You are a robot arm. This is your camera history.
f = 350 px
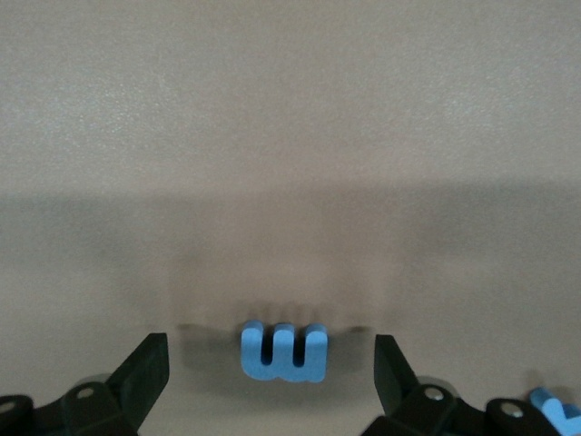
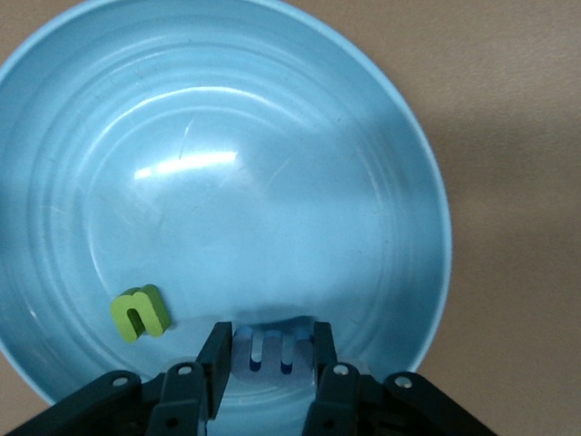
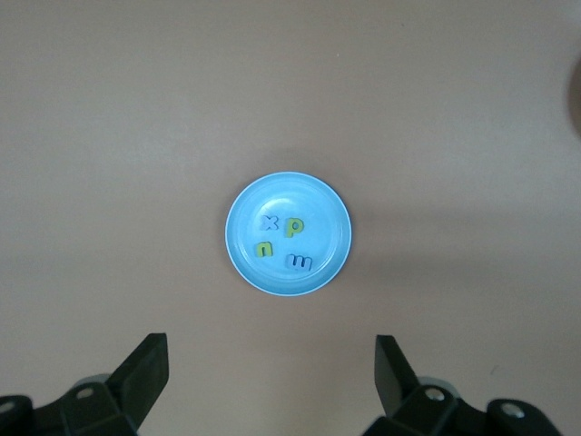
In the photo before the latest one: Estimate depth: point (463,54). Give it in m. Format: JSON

{"answer_m": 0.139}

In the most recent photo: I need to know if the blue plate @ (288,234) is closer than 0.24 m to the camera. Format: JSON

{"answer": false}

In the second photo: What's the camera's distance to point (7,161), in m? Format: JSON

{"answer_m": 0.148}

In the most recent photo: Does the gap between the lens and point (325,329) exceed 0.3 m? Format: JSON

{"answer": true}

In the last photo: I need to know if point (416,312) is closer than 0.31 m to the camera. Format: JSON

{"answer": false}

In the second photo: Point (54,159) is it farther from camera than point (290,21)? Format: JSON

{"answer": true}

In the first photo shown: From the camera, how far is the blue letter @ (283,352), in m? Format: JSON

{"answer_m": 0.146}

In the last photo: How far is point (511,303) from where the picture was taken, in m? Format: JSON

{"answer_m": 0.606}

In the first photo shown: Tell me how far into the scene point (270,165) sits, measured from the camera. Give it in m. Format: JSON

{"answer_m": 0.140}

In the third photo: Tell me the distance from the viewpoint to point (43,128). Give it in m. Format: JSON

{"answer_m": 0.557}

